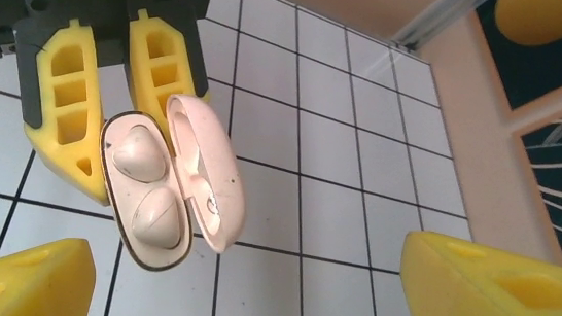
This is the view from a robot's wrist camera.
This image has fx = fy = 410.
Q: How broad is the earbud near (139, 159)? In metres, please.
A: Around 0.017 metres
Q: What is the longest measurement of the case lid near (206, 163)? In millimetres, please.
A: Around 48 millimetres
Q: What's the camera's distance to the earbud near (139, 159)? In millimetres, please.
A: Around 128 millimetres
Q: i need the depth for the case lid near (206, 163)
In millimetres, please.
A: Around 124 millimetres
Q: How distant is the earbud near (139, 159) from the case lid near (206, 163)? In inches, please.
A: Around 0.9 inches
